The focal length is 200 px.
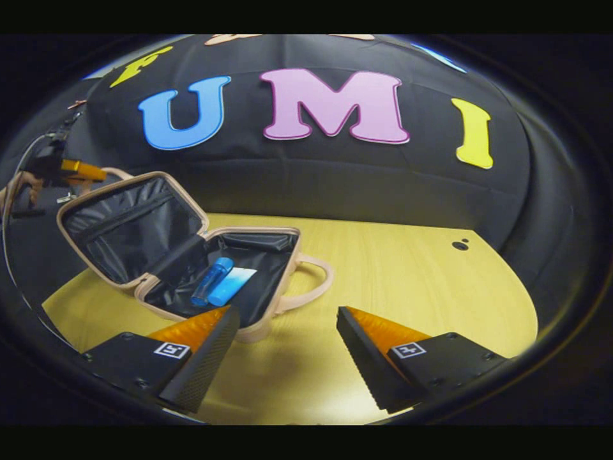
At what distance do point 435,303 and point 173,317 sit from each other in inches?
19.38

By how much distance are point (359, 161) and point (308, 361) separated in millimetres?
521

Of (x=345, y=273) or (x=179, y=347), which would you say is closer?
(x=179, y=347)

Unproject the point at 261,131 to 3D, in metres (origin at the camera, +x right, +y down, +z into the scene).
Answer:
(-0.110, -0.307, 0.445)

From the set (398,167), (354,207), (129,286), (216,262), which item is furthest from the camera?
(354,207)

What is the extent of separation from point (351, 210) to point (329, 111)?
353 mm

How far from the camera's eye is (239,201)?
2.083ft

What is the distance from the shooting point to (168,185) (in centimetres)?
37.4

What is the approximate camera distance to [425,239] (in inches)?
20.50

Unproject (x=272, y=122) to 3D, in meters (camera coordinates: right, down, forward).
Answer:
(-0.077, -0.326, 0.425)

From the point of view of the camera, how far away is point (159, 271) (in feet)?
0.896

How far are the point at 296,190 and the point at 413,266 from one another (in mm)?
412

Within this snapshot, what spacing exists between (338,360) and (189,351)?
234 mm

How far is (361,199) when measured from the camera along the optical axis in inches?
22.36

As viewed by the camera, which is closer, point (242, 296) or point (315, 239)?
point (242, 296)

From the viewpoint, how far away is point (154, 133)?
38.6 centimetres

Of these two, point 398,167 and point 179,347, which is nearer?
point 179,347

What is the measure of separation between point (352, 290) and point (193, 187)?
630 millimetres

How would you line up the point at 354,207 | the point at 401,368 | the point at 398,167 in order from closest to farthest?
1. the point at 401,368
2. the point at 398,167
3. the point at 354,207

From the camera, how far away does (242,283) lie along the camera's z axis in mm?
343

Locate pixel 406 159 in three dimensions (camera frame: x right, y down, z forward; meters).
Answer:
(0.290, -0.231, 0.450)

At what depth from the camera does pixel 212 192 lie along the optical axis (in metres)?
0.608

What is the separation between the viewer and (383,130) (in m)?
0.404
